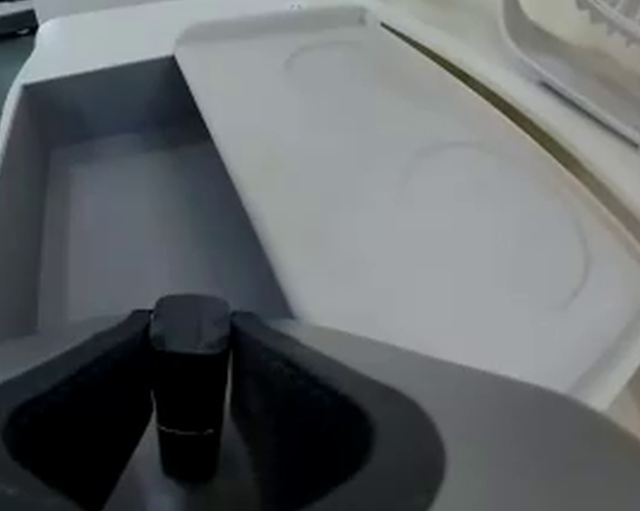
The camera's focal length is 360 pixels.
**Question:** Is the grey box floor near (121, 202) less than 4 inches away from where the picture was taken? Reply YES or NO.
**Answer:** NO

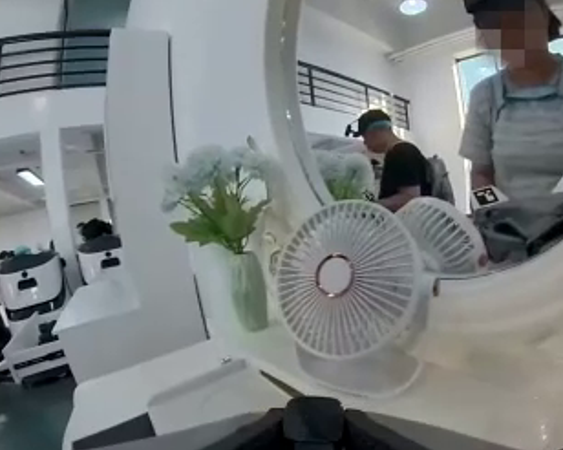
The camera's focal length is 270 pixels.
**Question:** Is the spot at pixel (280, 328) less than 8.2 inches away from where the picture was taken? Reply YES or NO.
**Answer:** NO

